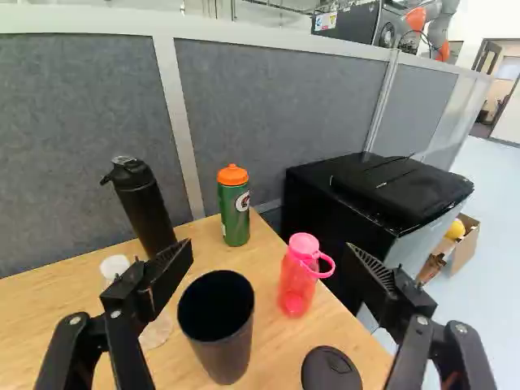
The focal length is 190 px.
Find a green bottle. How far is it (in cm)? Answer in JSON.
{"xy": [231, 178], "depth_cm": 41.7}
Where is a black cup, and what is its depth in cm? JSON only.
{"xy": [217, 302], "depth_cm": 28.3}
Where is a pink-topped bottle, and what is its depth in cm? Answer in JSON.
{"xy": [301, 274], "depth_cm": 30.6}
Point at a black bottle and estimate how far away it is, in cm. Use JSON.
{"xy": [132, 178], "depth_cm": 35.0}
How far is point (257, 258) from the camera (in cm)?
48.6
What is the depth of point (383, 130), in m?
0.95
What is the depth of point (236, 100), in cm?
52.9
